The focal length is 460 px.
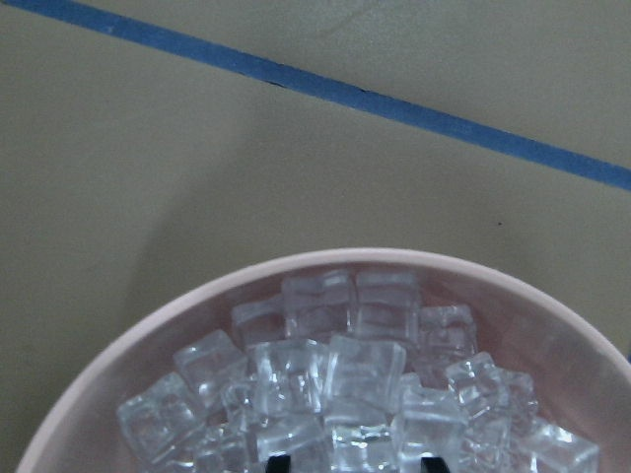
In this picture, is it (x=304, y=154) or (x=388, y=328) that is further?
(x=304, y=154)

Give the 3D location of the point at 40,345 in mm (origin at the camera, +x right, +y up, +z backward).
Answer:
(-130, -52, -214)

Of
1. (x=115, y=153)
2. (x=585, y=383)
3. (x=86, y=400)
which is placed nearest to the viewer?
(x=86, y=400)

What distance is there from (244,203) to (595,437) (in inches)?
6.54

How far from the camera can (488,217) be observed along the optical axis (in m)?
0.222

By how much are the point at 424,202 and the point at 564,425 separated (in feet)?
0.355

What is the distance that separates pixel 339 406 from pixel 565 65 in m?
0.190

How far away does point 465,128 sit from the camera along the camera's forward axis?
0.718 ft

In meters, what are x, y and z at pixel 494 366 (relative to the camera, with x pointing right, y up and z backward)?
(0.066, -0.049, -0.169)

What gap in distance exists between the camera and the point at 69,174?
21.0 centimetres

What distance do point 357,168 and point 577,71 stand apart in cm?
11.7

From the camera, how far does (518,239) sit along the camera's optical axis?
0.224m

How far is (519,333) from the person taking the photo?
0.522ft

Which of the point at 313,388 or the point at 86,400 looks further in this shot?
the point at 313,388

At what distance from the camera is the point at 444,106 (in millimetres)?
217

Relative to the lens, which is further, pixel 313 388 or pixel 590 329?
pixel 313 388

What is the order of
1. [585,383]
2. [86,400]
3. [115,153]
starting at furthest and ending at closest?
[115,153]
[585,383]
[86,400]

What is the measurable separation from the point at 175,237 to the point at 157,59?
82 mm

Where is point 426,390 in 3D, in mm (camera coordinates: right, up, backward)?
(40, -57, -166)

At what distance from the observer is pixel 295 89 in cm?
21.3

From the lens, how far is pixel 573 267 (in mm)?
226

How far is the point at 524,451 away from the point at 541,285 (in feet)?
0.281

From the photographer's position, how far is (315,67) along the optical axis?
213 mm
